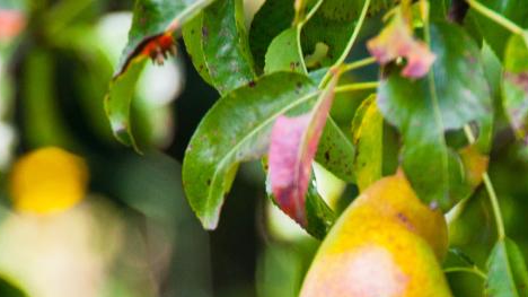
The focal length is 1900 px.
(1) Tell me how far into the scene the reddish leaf at (296,155) sits, measured from the camera. A rough figure will do.
Solution: 638 mm
(2) Please compute the straight-line distance between the spot at pixel (411,230) and the reddish leaf at (296,155). A rough figure will do.
Solution: 49 mm
(3) what is distance of the spot at pixel (411,230) to the camera
A rough figure will do.
Solution: 654 mm
(4) Estimate the distance between the camera and the spot at pixel (301,112). A rough figure will do.
Solution: 655 mm
